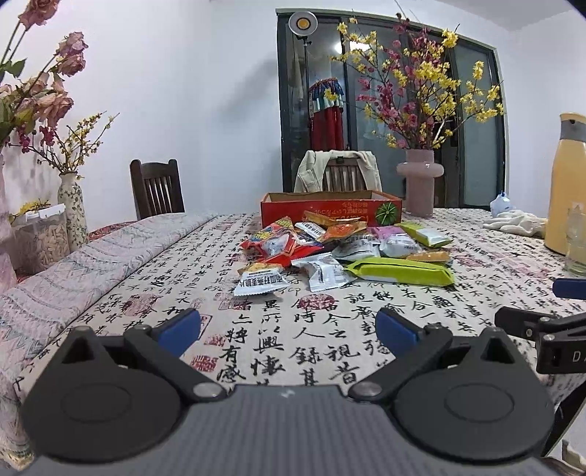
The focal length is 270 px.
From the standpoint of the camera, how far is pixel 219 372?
0.617 ft

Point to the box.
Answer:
(330, 212)

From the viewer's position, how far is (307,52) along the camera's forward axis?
1.916 m

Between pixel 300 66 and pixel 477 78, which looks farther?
pixel 300 66

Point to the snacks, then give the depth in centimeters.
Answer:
[341, 249], 43.0 centimeters

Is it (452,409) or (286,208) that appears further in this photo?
(286,208)

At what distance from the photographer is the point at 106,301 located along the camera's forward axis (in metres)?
0.292

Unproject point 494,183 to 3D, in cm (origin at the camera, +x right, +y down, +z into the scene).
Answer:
(213.1, -62.1, 220.0)

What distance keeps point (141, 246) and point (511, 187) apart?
10.274ft

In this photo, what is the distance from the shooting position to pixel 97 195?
729 mm

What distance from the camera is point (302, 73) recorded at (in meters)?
1.959

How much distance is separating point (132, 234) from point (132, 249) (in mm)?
127

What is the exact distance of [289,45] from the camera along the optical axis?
6.153ft

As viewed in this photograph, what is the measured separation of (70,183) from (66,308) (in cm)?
38.3

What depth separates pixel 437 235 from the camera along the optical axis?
1.482ft

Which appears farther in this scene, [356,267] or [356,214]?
[356,214]

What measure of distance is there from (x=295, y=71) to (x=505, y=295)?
2260mm

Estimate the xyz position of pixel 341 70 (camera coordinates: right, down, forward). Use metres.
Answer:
(0.448, -1.484, 1.978)

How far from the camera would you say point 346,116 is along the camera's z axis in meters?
2.061
